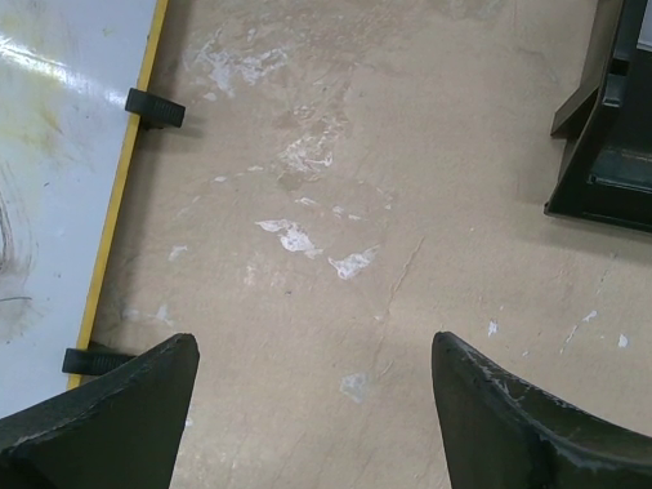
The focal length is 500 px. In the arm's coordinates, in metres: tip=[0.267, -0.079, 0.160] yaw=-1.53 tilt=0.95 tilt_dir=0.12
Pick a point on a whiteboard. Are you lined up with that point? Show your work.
Whiteboard: pixel (38, 48)
Spot straight below the gripper: (350, 332)
Gap right in the picture: about -0.163 m
Gap up in the picture: about 0.150 m
Picture right, in the arm's axes = (cos(yaw), sin(yaw)) = (cos(-1.53), sin(-1.53)) = (0.041, -0.999)
Picture up, in the arm's axes = (-sin(yaw), cos(yaw)) = (0.999, 0.041)
Move = gap right * picture right + gap up * picture up = -0.163 * (0.041, -0.999) + 0.150 * (0.999, 0.041) = (0.143, 0.169) m
Target = tip + move = (0.267, -0.079) + (0.143, 0.169) = (0.410, 0.090) m
Length of the move = sqrt(0.143^2 + 0.169^2) = 0.221 m
Lined up (within 0.02 m)? 0.221 >= 0.02, so no
